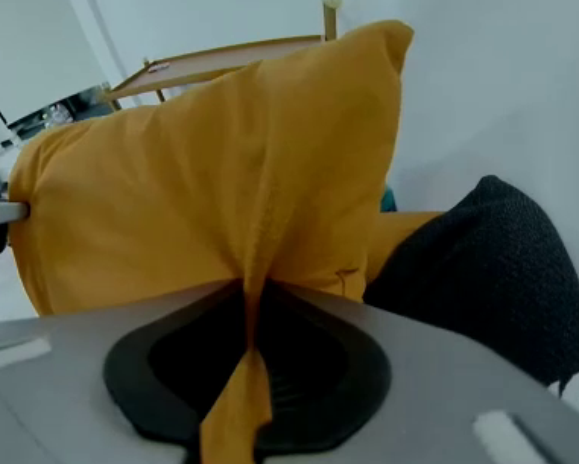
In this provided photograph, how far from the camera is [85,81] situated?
800 mm

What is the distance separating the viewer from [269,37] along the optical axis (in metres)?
0.561

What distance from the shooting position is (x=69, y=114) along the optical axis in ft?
3.414

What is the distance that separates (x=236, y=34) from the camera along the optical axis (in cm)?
55.0

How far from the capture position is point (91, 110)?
1134mm

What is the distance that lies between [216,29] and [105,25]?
0.466 meters

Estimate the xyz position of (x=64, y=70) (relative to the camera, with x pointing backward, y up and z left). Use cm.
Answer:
(-72.0, 84.6, 127.9)

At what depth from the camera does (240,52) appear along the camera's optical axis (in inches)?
21.06

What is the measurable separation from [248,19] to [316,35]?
227mm

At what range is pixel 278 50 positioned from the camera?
0.517m

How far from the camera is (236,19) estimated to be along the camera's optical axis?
50.8 centimetres

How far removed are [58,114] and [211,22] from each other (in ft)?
4.582

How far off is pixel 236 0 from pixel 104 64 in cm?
61.9

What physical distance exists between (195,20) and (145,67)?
24.4 centimetres

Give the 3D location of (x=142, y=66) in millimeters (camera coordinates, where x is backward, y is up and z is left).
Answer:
(-623, 620, 568)

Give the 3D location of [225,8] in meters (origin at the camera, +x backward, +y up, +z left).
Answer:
(-0.476, 0.678, 0.182)

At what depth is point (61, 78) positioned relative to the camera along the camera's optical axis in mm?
757

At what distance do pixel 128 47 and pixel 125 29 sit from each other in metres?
0.073
